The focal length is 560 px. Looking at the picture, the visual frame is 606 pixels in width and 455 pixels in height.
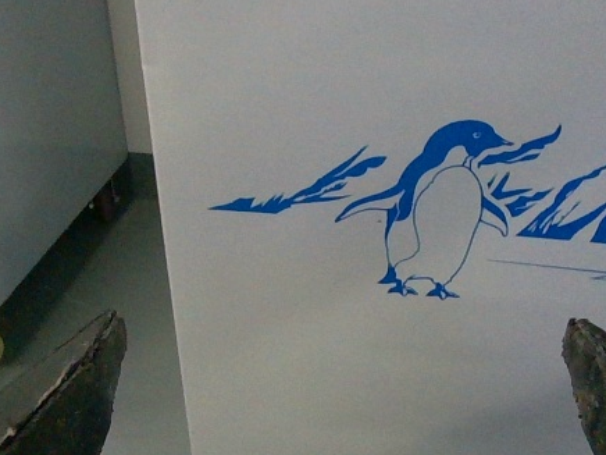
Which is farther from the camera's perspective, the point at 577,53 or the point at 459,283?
the point at 459,283

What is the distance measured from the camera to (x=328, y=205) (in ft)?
1.172

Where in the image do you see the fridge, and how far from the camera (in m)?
[406,45], 0.297 m

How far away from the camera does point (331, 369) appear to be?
433mm

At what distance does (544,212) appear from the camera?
1.095ft

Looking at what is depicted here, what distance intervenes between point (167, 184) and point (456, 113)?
188 mm

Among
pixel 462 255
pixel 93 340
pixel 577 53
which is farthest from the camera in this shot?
pixel 462 255

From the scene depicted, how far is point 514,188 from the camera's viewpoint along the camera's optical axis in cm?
33.3

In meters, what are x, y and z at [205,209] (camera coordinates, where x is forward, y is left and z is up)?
(0.373, 0.066, 0.012)

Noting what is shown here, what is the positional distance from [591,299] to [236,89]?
26.6cm

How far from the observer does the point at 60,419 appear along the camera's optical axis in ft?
0.252

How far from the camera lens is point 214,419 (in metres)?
0.492

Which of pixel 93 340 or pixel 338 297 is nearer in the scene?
pixel 93 340

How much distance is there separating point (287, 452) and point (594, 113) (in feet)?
1.225

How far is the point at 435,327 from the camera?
0.396 meters

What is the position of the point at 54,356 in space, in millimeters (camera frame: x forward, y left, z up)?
(81, 37, -19)

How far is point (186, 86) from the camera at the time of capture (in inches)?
12.86
